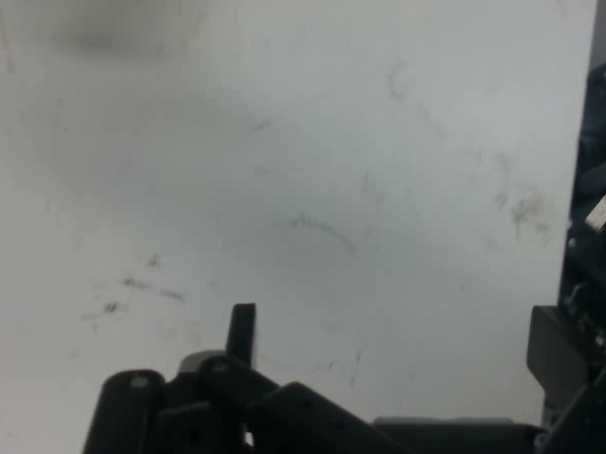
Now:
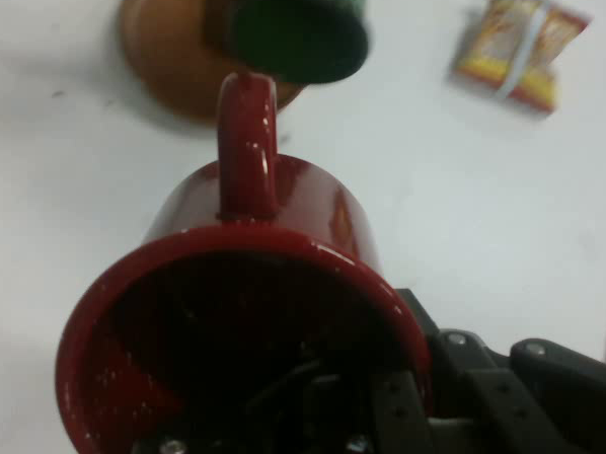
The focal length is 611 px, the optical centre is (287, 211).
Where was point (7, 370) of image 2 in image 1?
[59, 195]
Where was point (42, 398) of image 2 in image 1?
[92, 212]
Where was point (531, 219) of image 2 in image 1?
[487, 0]
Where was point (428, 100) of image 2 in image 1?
out of view
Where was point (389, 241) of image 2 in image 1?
[361, 41]
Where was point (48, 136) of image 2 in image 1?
[51, 2]
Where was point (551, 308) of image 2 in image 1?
[514, 73]
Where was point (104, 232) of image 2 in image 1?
[115, 74]
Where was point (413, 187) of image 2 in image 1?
out of view
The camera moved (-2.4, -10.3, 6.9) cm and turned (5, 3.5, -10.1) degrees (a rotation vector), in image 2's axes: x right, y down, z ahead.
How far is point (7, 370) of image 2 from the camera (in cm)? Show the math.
In image 1: (59, 195)
Lens distortion: small
Without the rotation = (59, 195) rotated by (-5, -3.5, 10.1) degrees = (18, 204)
Disparity in y = 204 - 370 = -166 px
Pixels from centre = 204 - 211 = -7 px
Depth = (focal length * move down - pixels from centre * move ahead) / disparity = (611 * (-10.3) - (-7) * 6.9) / (-166) = (-6293.3 - (-48.3)) / (-166) = -6245 / (-166) = 37.6 cm
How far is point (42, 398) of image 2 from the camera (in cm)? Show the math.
In image 1: (92, 212)
Lens distortion: small
Without the rotation = (92, 212) rotated by (-5, -3.5, 10.1) degrees = (48, 227)
Disparity in y = 227 - 398 = -171 px
Pixels from centre = 227 - 211 = 16 px
Depth = (focal length * move down - pixels from centre * move ahead) / disparity = (611 * (-10.3) - 16 * 6.9) / (-171) = (-6293.3 - 110.4) / (-171) = -6403.7 / (-171) = 37.4 cm
